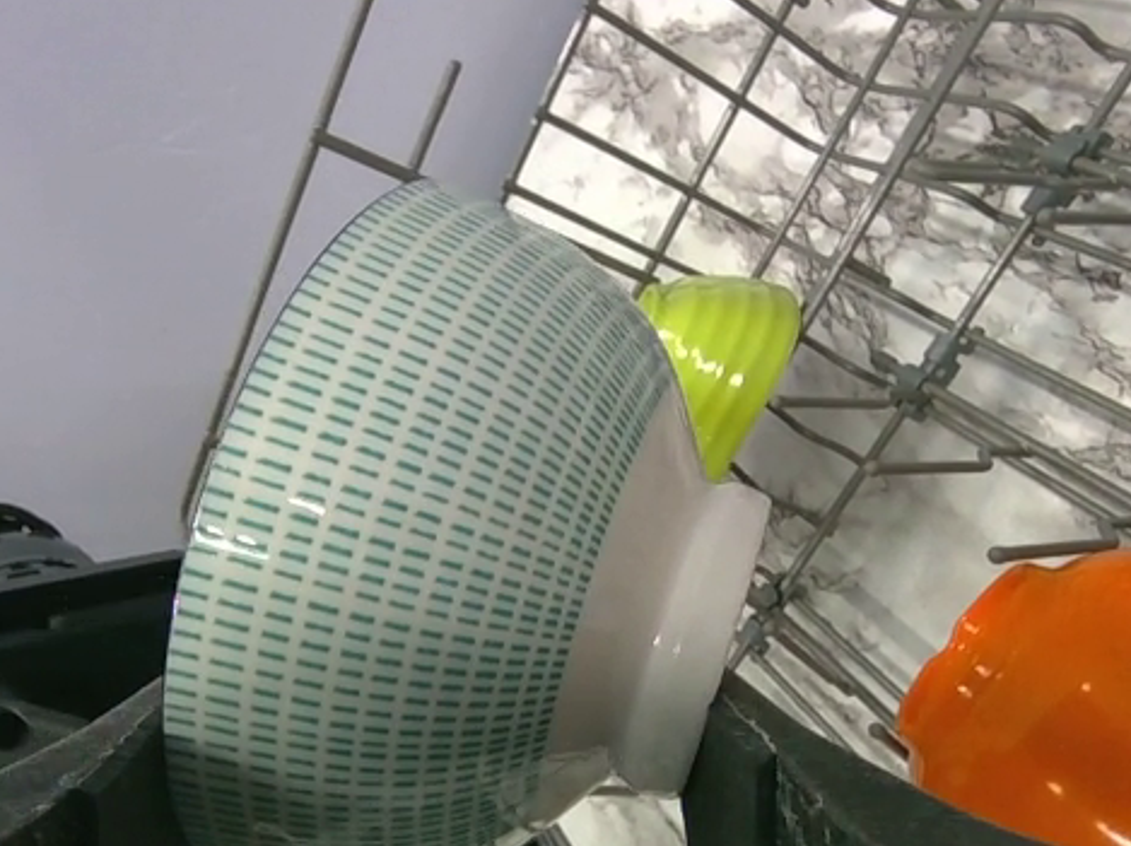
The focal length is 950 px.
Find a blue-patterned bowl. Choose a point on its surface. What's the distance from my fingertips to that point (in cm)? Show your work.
Where the fingertips would meet: pixel (464, 673), depth ≈ 14.9 cm
Blue-patterned bowl: pixel (464, 579), depth ≈ 10.5 cm
Forward = object depth − fingertip depth = 10.5 − 14.9 = -4.4 cm
Right of the fingertips ≈ 0.2 cm
Down from the fingertips ≈ -1.6 cm
Total distance = √(forward² + right² + down²) = √((-4.4)² + 0.2² + (-1.6)²) = 4.7 cm
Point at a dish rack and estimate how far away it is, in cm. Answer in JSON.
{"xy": [813, 126], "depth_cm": 45.6}
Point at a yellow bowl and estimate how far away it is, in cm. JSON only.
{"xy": [727, 331], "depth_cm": 33.7}
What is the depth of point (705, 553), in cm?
12.2
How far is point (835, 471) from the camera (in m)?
0.408
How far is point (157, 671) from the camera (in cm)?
20.2
